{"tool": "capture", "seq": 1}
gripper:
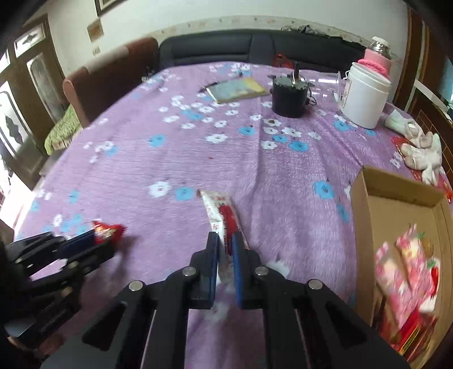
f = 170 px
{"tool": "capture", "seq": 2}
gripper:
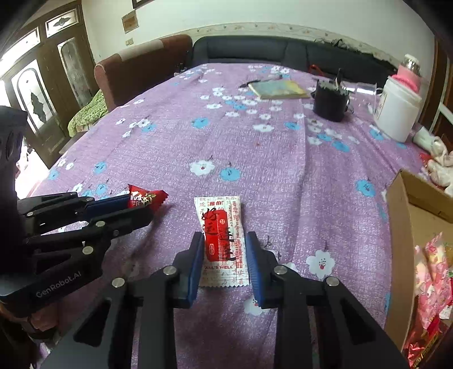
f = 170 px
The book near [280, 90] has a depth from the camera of twelve inches.
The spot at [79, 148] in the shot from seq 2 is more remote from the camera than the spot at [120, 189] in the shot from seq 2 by three inches.
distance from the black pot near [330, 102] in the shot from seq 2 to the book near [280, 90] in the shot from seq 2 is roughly five inches
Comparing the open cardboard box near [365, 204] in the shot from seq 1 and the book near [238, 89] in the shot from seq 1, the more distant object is the book.
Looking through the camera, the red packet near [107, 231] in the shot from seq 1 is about five inches away.
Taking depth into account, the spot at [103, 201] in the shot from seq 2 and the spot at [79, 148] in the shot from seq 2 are nine inches apart.
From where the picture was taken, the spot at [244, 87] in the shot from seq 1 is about twelve inches away.
